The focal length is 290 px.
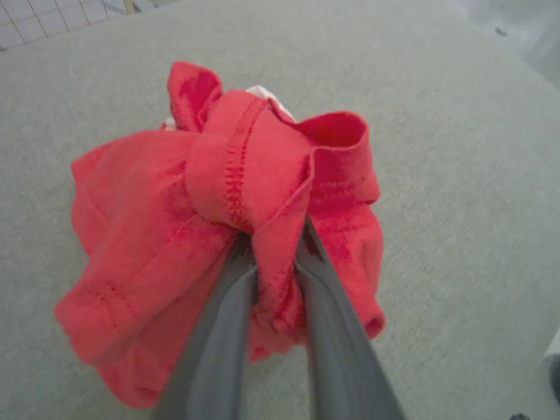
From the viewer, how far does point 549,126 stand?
1.122 feet

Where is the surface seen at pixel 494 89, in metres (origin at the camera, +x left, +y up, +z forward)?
(-0.265, 0.150, 0.352)

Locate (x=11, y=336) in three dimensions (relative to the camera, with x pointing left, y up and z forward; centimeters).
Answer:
(13.9, -6.6, 13.8)

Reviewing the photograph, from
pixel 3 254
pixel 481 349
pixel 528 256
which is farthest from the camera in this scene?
pixel 528 256

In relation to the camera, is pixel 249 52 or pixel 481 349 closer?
pixel 481 349

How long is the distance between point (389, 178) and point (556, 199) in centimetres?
19.3

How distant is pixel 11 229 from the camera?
0.16m

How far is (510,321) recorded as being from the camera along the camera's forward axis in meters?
0.23

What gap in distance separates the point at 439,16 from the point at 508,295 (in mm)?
418

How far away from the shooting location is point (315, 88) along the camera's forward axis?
27.3 centimetres

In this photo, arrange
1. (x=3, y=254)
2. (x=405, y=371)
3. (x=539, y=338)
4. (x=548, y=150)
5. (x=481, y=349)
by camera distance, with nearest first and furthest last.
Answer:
(x=3, y=254) → (x=405, y=371) → (x=481, y=349) → (x=539, y=338) → (x=548, y=150)

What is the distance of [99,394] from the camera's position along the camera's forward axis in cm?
13.9

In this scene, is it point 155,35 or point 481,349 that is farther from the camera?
point 155,35

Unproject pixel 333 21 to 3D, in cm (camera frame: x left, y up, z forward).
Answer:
(-6.6, 23.4, 34.5)

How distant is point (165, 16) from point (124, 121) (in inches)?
6.32

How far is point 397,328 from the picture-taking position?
19.5 cm

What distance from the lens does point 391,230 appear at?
22.2cm

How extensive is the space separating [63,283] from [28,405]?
59 mm

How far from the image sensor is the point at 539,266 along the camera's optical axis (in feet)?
0.83

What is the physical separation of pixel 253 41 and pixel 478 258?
29.1cm

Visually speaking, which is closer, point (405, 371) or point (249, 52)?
point (405, 371)

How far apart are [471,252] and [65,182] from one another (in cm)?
30.5

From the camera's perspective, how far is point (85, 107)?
208mm
